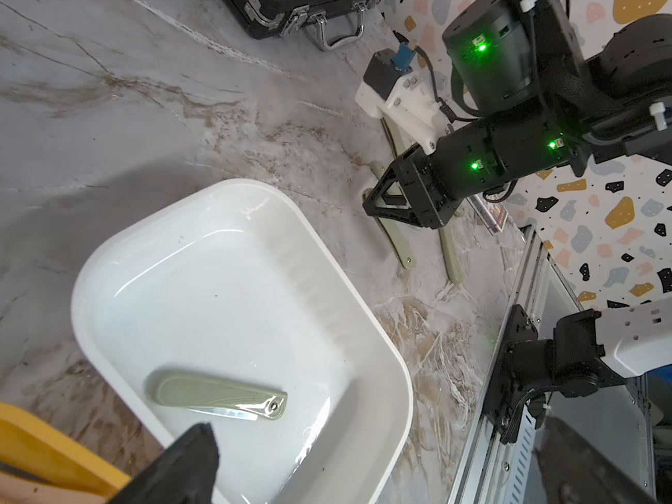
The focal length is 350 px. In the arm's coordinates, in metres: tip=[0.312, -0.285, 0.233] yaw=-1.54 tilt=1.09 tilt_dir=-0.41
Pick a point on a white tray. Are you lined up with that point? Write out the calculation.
White tray: pixel (217, 289)
Spot straight below the gripper: (185, 432)
Error right in the picture ~ 0.001 m
Error up in the picture ~ 0.098 m
Picture right, in the arm's axes = (cos(yaw), sin(yaw)) = (cos(-1.54), sin(-1.54)) = (0.031, -1.000)
Picture up, in the arm's axes = (-sin(yaw), cos(yaw)) = (1.000, 0.031)
Move = error right * picture right + error up * picture up = 0.001 * (0.031, -1.000) + 0.098 * (1.000, 0.031) = (0.098, 0.002) m
Target = tip + move = (0.312, -0.285) + (0.098, 0.002) = (0.410, -0.283) m
Distance to move = sqrt(0.098**2 + 0.002**2) = 0.098 m
Lined up (within 0.02 m)? 0.098 >= 0.02, so no
